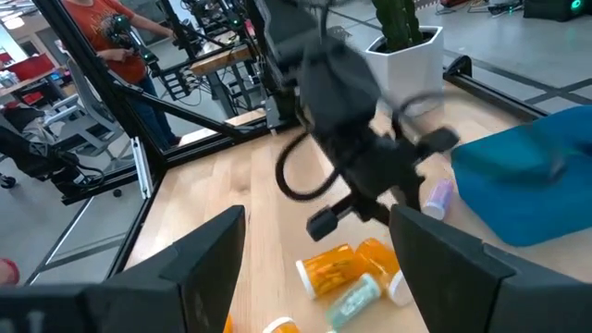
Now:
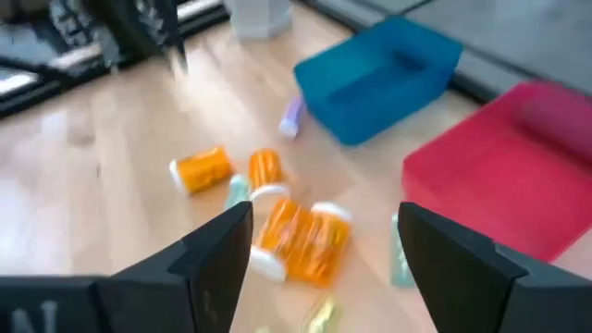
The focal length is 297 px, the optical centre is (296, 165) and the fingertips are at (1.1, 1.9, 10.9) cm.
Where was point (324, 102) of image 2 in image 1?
[482, 191]
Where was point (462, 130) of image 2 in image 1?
out of view
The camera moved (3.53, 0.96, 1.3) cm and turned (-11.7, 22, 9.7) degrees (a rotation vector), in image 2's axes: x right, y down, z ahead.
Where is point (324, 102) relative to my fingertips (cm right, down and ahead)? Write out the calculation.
Same point in image 1: (482, 191)
Lens distortion: small, but there's too little parallax to triangulate reliably
Depth by eye ≈ 36.0 cm
Right of the camera = (x - centre x) · depth / focal length = (324 - 296) · 36.0 / 297 = 3.4 cm
Down from the camera = (y - centre y) · depth / focal length = (102 - 165) · 36.0 / 297 = -7.6 cm
Offset = (right, down, depth) - fingertips = (3.4, -7.6, 36.0) - (1.1, 1.9, 10.9) = (2.3, -9.5, 25.1) cm
Between the fingers? no
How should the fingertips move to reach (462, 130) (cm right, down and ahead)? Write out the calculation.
Same point in image 1: out of view, so can't triangulate
Depth by eye ≈ 30.2 cm
Right of the camera ≈ 17.1 cm
Down from the camera ≈ -3.6 cm
Offset = (right, down, depth) - fingertips = (17.1, -3.6, 30.2) - (1.1, 1.9, 10.9) = (16.0, -5.5, 19.3) cm
Between the fingers? no
